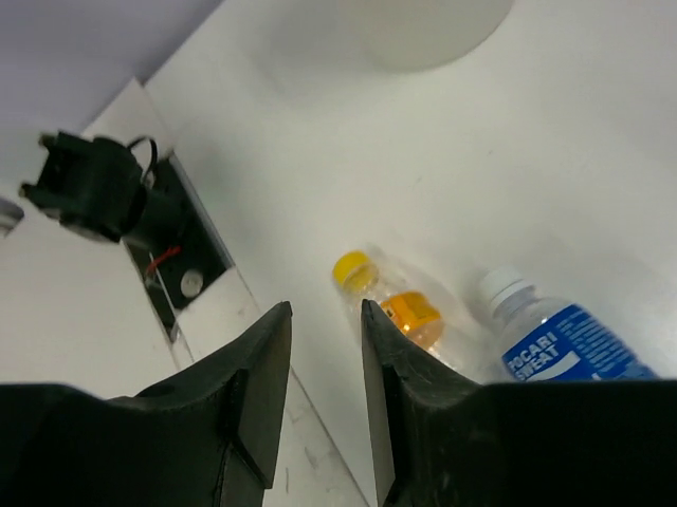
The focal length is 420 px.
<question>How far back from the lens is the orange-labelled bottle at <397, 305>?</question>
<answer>28.1 cm.</answer>
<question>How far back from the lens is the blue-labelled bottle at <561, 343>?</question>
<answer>22.4 cm.</answer>
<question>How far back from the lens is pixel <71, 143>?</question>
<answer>34.7 cm.</answer>
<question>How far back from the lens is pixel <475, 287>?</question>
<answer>31.3 cm.</answer>
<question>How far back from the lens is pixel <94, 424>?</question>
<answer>3.8 cm.</answer>
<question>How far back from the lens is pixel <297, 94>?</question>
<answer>45.4 cm.</answer>
